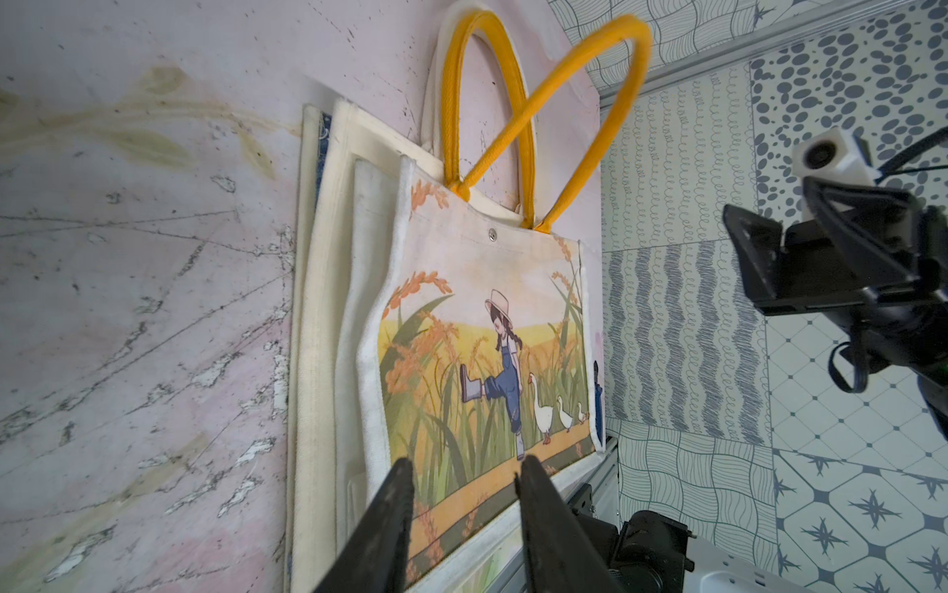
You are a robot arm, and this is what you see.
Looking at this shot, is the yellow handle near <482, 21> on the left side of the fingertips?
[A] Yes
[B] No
B

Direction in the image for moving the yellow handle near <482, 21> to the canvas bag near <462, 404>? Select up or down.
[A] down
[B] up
A

